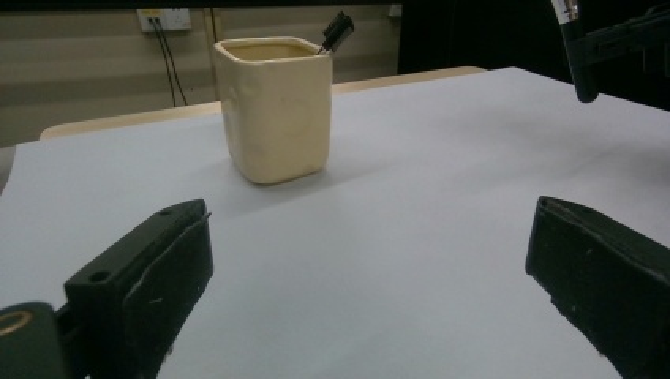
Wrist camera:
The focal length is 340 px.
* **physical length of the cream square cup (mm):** 132
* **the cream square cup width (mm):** 92
